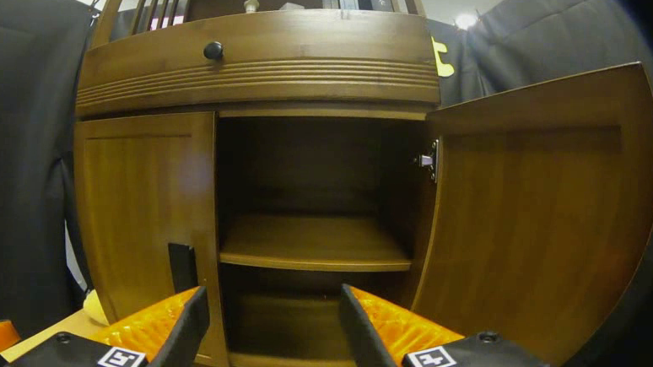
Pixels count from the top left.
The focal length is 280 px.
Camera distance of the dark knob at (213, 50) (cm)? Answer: 27.7 centimeters
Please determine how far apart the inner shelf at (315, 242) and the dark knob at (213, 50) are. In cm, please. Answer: 35.1 centimeters
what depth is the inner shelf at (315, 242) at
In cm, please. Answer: 42.2 centimeters
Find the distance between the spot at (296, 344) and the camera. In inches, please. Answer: 19.1 inches
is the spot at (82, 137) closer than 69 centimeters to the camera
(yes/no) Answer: yes
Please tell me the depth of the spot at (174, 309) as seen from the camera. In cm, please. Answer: 10.4 centimeters
